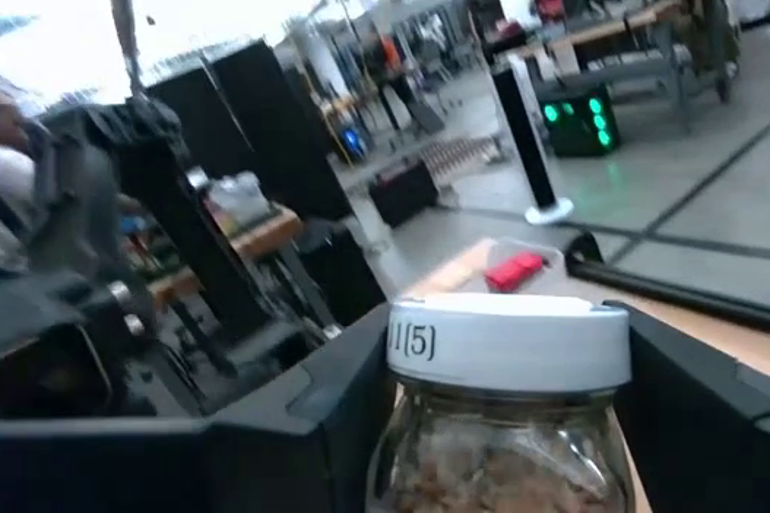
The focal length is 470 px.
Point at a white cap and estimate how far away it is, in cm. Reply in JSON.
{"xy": [496, 342], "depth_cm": 7.9}
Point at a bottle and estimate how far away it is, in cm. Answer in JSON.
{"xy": [501, 445], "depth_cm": 7.7}
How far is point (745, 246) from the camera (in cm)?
211.8
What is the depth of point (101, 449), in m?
0.035
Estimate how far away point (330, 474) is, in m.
0.067
